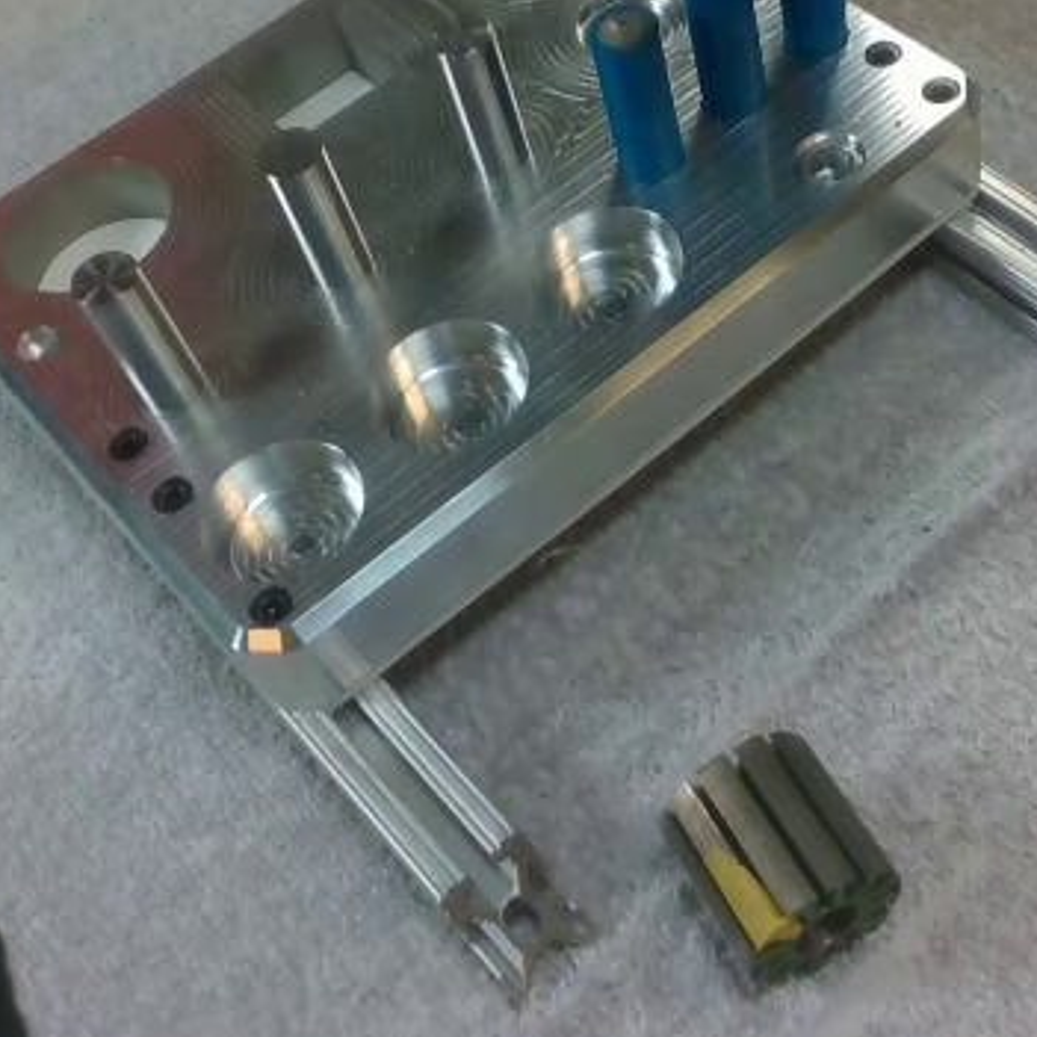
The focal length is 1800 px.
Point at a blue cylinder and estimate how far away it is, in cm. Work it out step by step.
Pixel: (630, 57)
Opposite edges: (617, 8), (661, 177)
Span in pixels = sqrt((661 - 617)**2 + (177 - 8)**2) = 175 px
True span ~ 4.4 cm
Distance = focal length * true span / span in pixels = 1800 * 4.4 / 175 = 45.3 cm
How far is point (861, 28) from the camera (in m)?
0.481
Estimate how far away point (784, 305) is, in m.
0.454
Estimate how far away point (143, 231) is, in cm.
48.6
